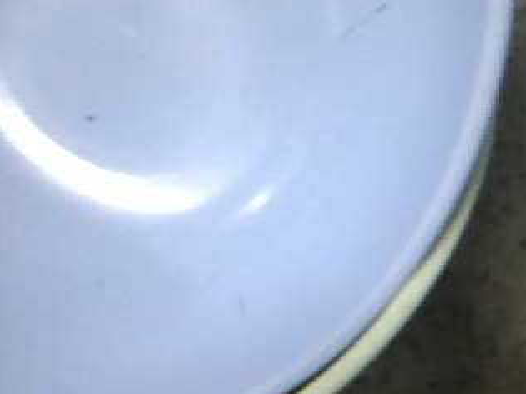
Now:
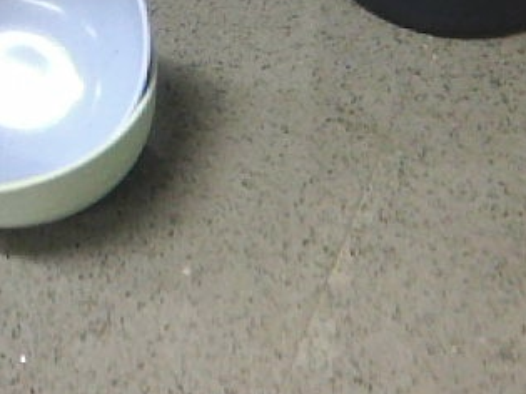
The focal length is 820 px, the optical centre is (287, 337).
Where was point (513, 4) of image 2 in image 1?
out of view
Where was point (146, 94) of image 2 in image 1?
[442, 250]
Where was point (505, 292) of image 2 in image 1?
out of view
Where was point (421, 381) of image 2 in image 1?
out of view
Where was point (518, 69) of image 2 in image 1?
out of view
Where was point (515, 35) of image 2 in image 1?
out of view
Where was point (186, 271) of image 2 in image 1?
out of view
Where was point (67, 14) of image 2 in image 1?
out of view
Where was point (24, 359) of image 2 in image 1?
out of view
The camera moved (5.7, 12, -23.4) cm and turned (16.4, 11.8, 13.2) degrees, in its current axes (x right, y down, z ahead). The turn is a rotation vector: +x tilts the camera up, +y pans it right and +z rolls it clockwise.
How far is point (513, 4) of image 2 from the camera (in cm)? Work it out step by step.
Same point in image 1: out of view, so can't triangulate
Depth ≈ 42.1 cm
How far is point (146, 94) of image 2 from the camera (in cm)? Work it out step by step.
Same point in image 1: (442, 250)
Lens distortion: small
Corrected for the turn = (442, 250) rotated by (-16.4, -11.8, -13.2) degrees = (276, 471)
Shift in y = 471 - 94 = 377 px
Pixels from centre = 471 - 337 = 134 px
Depth = (focal length · move down - pixels from centre · move ahead) / shift = (820 · 12 - 134 · (-23.4)) / 377 = (9840 - (-3135.6)) / 377 = 12975.6 / 377 = 34.4 cm
